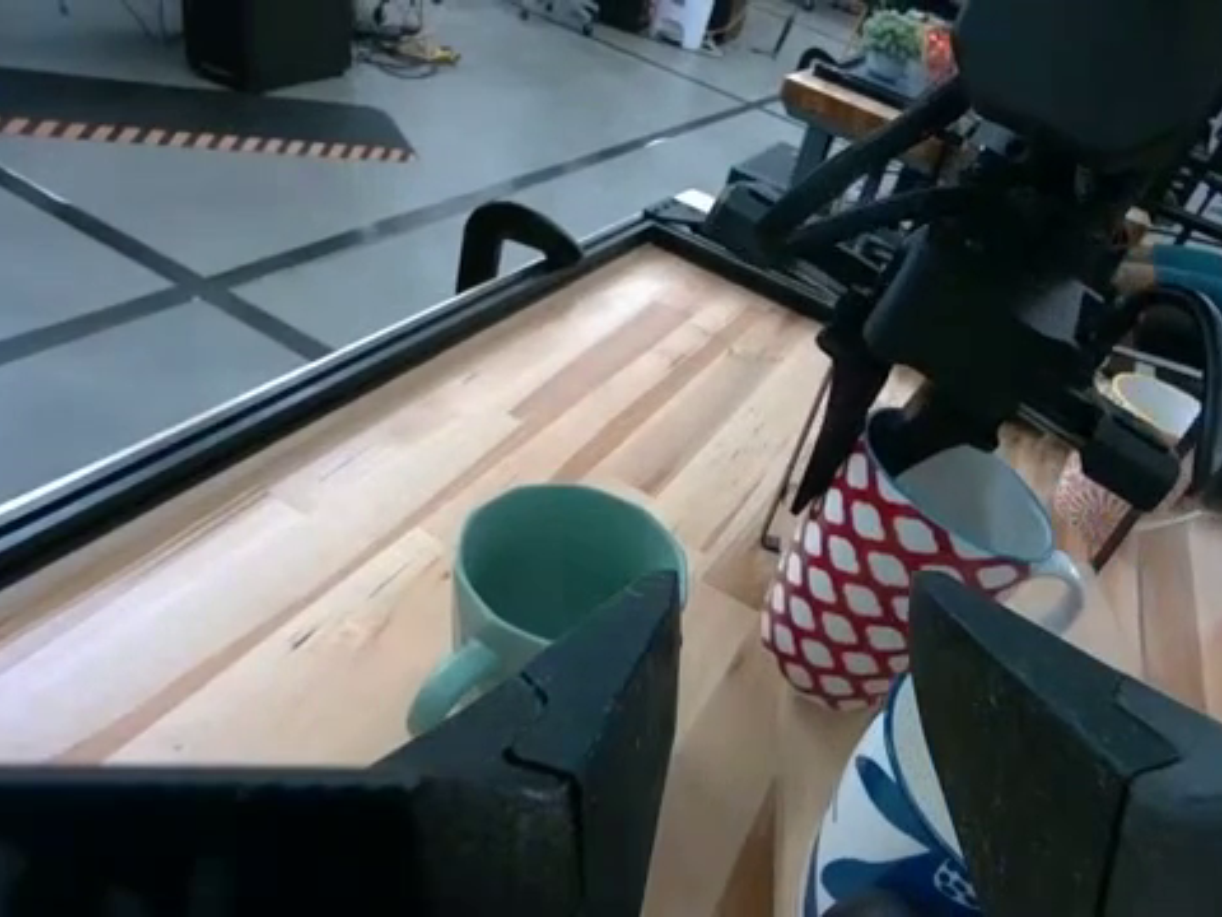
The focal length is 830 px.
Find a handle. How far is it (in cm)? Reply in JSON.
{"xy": [467, 666], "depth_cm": 28.1}
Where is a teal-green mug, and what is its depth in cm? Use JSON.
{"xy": [563, 543], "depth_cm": 35.6}
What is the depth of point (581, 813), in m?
0.06
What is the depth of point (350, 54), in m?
3.47
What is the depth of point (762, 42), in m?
6.08
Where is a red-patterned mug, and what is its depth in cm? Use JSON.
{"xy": [955, 495], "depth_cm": 33.0}
